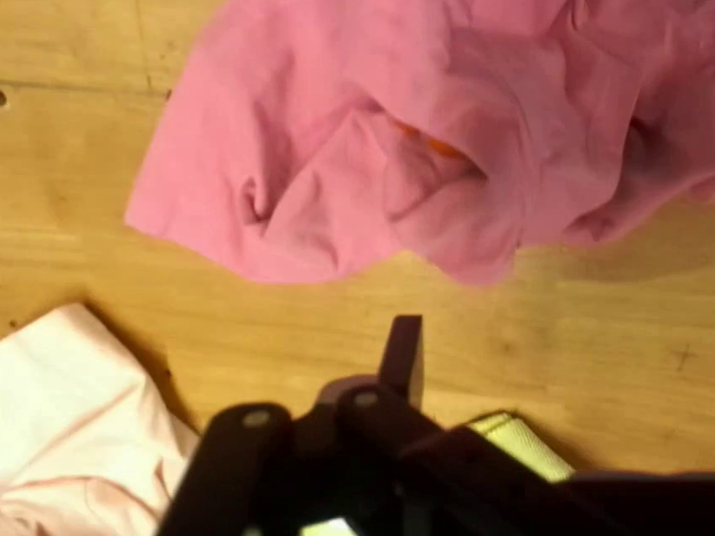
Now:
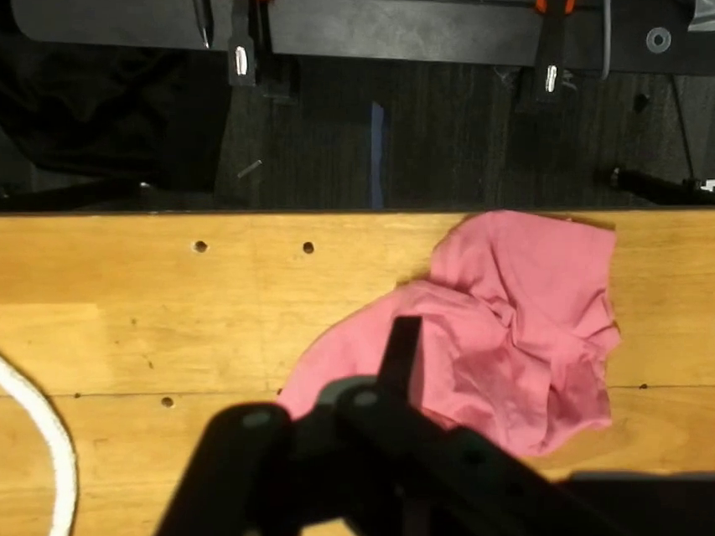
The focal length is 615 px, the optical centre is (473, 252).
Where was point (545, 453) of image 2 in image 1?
[606, 242]
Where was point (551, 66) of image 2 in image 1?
out of view
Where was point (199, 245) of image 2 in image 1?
out of view
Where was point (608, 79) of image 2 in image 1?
out of view
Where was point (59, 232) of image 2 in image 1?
out of view
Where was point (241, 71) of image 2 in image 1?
out of view
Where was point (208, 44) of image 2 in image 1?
out of view
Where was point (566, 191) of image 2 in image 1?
hidden
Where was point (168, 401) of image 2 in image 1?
out of view
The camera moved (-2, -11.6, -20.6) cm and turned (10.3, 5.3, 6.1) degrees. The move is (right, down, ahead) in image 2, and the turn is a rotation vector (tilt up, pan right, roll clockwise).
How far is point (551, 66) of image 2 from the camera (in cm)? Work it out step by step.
Same point in image 1: out of view, so can't triangulate
Depth by eye ≈ 46.9 cm
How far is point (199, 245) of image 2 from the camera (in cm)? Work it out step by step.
Same point in image 1: out of view, so can't triangulate
Depth by eye ≈ 46.2 cm
